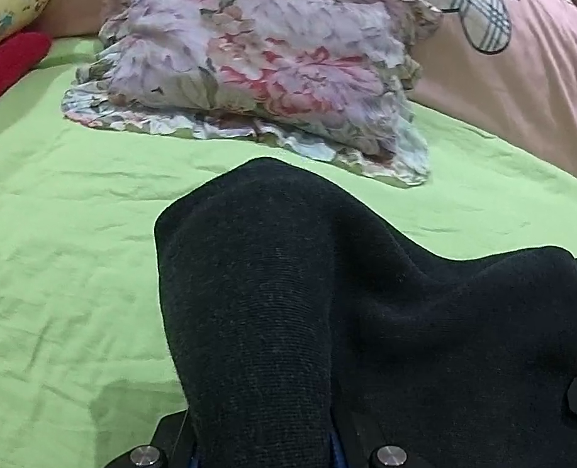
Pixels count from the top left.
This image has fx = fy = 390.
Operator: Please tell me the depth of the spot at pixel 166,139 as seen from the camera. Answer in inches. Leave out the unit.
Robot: 16.1
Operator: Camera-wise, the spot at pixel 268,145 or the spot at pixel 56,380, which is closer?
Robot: spot at pixel 56,380
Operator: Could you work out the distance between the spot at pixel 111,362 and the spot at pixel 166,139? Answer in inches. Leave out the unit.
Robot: 10.5
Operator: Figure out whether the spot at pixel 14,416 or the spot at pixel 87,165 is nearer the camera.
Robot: spot at pixel 14,416
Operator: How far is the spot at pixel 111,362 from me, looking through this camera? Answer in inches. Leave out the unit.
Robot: 8.7
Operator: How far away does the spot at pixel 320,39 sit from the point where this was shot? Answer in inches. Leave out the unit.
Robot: 16.8
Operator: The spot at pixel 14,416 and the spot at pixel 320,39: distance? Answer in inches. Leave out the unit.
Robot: 18.6
